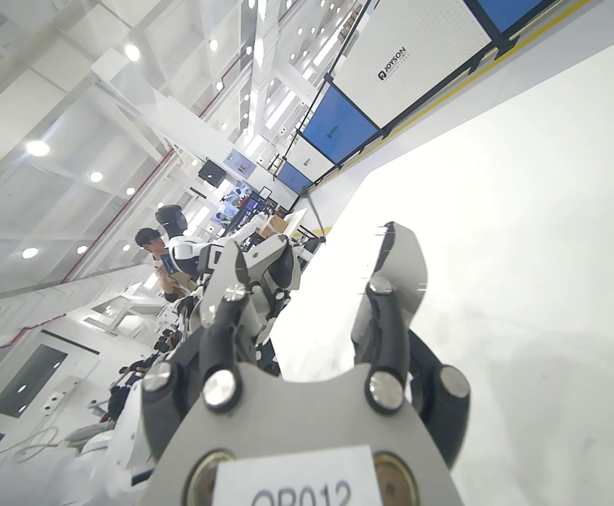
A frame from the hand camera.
The depth at the surface at (465, 300) is 0.22 meters.
The depth at the surface at (74, 32) is 2.60 meters.
The depth at the surface at (338, 172) is 3.72 meters.
The depth at the surface at (236, 85) is 5.07 meters.
The depth at the surface at (552, 162) is 0.22 meters.
